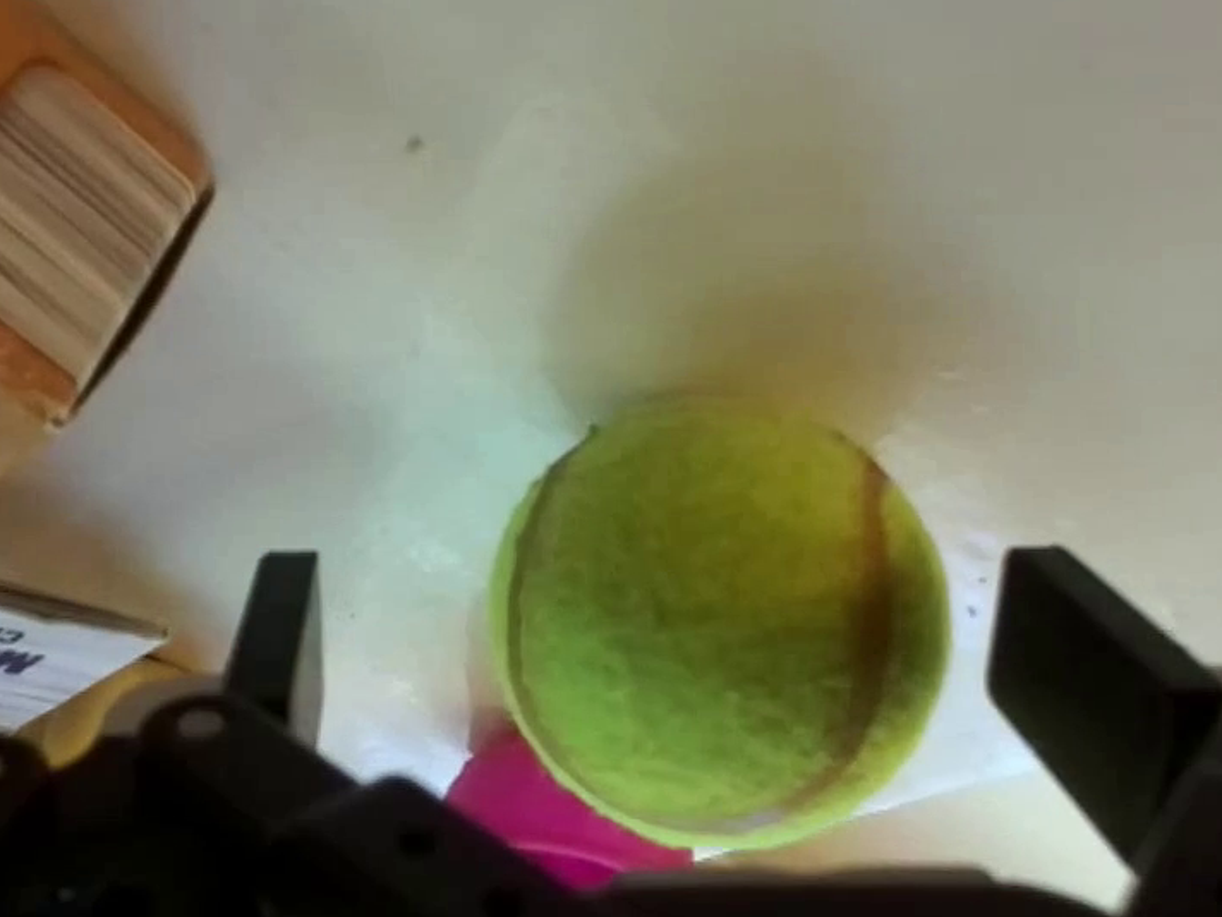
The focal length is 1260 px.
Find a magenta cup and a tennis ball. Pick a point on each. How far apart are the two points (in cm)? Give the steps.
Magenta cup: at (508, 795), depth: about 24.9 cm
Tennis ball: at (721, 586), depth: about 15.6 cm
Offset in the image plane: about 5.7 cm
Depth offset = 24.9 - 15.6 = 9.3 cm
Total distance = sqrt(offset in the image plane^2 + depth offset^2) = sqrt(5.7^2 + 9.3^2) = 10.9 cm
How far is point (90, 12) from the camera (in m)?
0.171
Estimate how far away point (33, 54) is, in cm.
16.6
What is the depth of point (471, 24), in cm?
16.0
